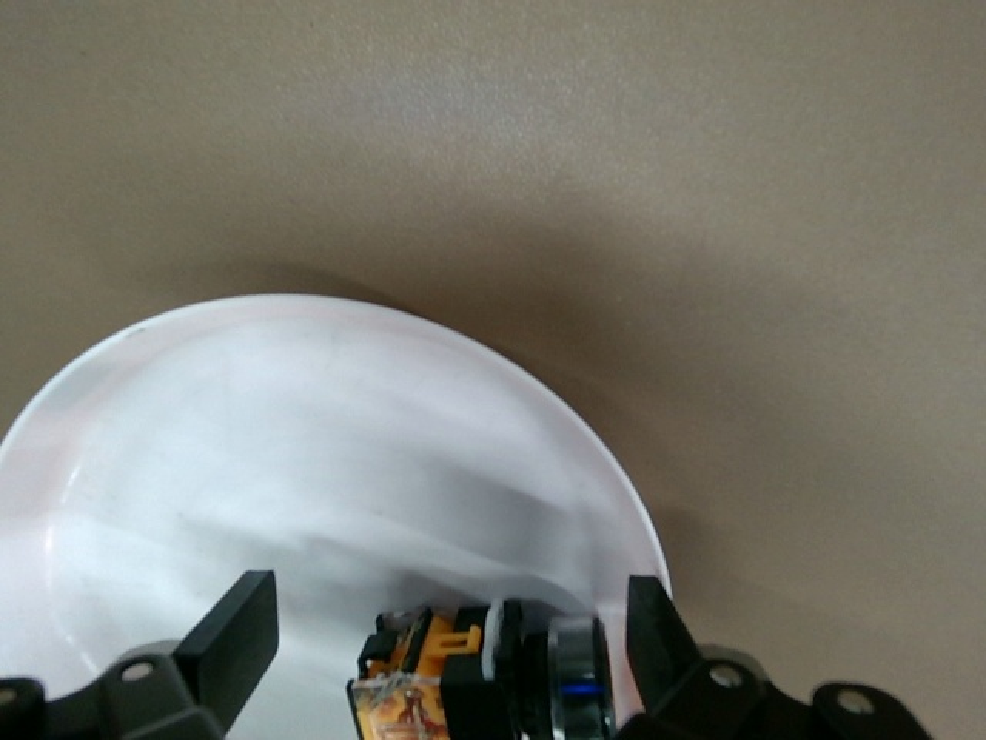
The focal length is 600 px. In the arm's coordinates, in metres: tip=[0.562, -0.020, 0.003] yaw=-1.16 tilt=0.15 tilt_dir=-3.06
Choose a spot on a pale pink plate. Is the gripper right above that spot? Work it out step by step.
Pale pink plate: at (308, 446)
Spot straight below the gripper: (457, 587)
Offset right in the picture ≈ -0.038 m
Offset up in the picture ≈ 0.041 m
Picture right, in the arm's axes = (cos(yaw), sin(yaw)) = (cos(-1.16), sin(-1.16)) = (0.399, -0.917)
Picture up, in the arm's axes = (-sin(yaw), cos(yaw)) = (0.917, 0.399)
Move = offset right * picture right + offset up * picture up = -0.038 * (0.399, -0.917) + 0.041 * (0.917, 0.399) = (0.022, 0.051) m
Target = tip + move = (0.562, -0.020) + (0.022, 0.051) = (0.584, 0.031) m
Length of the move = sqrt(0.022^2 + 0.051^2) = 0.056 m
Lined up (within 0.02 m)? 0.056 >= 0.02, so no
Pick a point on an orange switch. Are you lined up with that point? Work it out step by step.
Orange switch: at (462, 685)
Spot straight below the gripper: (457, 587)
Offset right in the picture ≈ 0.004 m
Offset up in the picture ≈ -0.007 m
Picture right, in the arm's axes = (cos(yaw), sin(yaw)) = (cos(-1.16), sin(-1.16)) = (0.399, -0.917)
Picture up, in the arm's axes = (-sin(yaw), cos(yaw)) = (0.917, 0.399)
Move = offset right * picture right + offset up * picture up = 0.004 * (0.399, -0.917) + (-0.007) * (0.917, 0.399) = (-0.005, -0.006) m
Target = tip + move = (0.562, -0.020) + (-0.005, -0.006) = (0.557, -0.026) m
Length of the move = sqrt((-0.005)^2 + (-0.006)^2) = 0.008 m
Lined up (within 0.02 m)? 0.008 < 0.02, so yes
